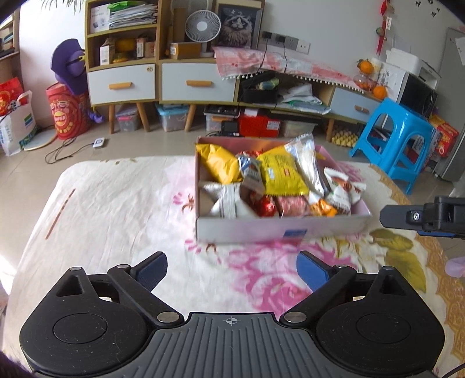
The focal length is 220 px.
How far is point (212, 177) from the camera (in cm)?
33.0
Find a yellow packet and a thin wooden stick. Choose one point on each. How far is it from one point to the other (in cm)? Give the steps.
Yellow packet: pixel (220, 162), depth ~ 31.7 cm
Thin wooden stick: pixel (62, 209), depth ~ 27.2 cm
Difference across the image ~ 26.8 cm
Depth difference = 31.7 - 27.2 = 4.5 cm
Total distance = sqrt(difference across the image**2 + depth difference**2) = sqrt(26.8**2 + 4.5**2) = 27.2 cm
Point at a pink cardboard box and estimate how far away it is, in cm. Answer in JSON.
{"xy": [210, 230], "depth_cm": 24.9}
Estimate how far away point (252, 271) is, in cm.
24.9
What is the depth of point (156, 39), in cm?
74.4
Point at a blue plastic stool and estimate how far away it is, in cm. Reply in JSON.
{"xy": [409, 124], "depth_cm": 76.0}
